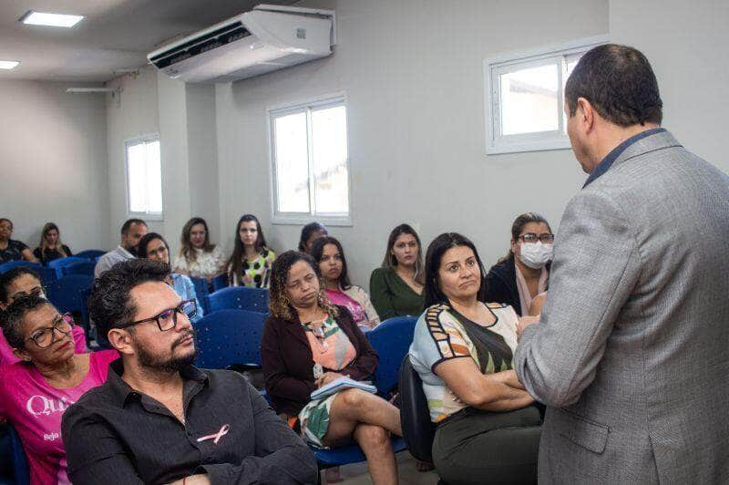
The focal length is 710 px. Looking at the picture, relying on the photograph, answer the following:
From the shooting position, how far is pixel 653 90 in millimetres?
1310

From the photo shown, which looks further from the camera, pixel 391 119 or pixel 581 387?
pixel 391 119

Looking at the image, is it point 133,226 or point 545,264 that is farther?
point 133,226

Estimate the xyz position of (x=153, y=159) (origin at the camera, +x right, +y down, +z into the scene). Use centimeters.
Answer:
(-288, -112, 966)

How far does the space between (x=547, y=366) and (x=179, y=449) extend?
0.99 m

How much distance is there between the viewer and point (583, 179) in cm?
387

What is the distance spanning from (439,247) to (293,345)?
2.82 feet

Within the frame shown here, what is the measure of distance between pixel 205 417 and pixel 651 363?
1.14 meters

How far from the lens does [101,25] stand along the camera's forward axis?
709 cm

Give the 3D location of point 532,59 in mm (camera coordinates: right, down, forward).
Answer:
(976, -1060, 4113)

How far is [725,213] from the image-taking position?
1.26 m

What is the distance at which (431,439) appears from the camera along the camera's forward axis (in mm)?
2393

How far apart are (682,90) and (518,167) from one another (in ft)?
4.46

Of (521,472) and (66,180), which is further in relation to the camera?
(66,180)

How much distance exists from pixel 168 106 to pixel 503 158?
4961 mm

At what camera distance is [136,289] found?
74.2 inches

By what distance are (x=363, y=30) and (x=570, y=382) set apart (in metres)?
4.62

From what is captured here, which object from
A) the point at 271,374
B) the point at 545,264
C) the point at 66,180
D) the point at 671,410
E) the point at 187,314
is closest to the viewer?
the point at 671,410

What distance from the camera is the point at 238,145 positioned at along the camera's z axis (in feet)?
24.2

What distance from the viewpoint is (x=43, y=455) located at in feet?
7.59

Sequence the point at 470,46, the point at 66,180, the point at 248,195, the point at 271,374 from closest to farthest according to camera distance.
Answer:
the point at 271,374
the point at 470,46
the point at 248,195
the point at 66,180

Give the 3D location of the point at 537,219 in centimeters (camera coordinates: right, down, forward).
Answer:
(92, -12, 379)

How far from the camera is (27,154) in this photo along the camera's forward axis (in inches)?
406
